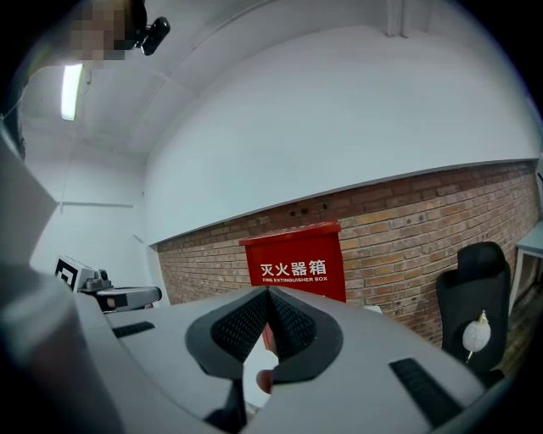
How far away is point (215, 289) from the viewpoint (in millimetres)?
1061

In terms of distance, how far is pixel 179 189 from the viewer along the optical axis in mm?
1081

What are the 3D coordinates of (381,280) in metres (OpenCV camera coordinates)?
(0.605, 0.346, 0.541)

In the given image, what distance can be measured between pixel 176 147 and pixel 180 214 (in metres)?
0.81

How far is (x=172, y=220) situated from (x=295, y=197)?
4.134ft

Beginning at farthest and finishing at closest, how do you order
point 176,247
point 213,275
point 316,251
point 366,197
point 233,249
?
point 176,247
point 213,275
point 233,249
point 366,197
point 316,251

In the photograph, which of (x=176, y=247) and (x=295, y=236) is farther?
(x=176, y=247)

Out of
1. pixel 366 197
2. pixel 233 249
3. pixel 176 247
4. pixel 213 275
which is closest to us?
pixel 366 197

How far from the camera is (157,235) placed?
53.09 inches

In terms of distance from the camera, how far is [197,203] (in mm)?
944

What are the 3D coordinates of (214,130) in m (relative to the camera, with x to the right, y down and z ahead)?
(-0.482, -0.732, 0.896)

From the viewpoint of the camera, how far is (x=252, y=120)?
0.74 m

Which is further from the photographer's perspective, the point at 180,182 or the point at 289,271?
the point at 180,182

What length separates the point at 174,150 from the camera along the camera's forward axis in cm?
119.4

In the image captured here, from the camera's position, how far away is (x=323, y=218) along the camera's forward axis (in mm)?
688

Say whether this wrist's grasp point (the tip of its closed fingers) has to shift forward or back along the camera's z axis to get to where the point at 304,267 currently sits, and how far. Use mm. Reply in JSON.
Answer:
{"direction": "forward", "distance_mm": 265}

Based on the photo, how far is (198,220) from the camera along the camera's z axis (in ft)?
3.06

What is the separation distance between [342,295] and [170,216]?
156.9 cm

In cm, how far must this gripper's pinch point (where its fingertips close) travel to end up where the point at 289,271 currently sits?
31.5

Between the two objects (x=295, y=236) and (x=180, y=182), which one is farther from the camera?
(x=180, y=182)

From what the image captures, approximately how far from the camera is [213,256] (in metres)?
1.06

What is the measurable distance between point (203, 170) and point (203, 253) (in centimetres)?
75.3

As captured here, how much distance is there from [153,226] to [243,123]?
179.9cm

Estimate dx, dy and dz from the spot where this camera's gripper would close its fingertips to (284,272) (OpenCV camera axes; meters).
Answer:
(0.048, 0.126, 0.292)

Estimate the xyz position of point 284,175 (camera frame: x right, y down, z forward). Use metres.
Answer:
(0.065, -0.222, 0.644)

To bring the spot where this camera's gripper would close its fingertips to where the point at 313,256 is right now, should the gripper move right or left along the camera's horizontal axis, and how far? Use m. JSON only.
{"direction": "right", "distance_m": 0.129}

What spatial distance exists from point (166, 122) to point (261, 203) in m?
2.08
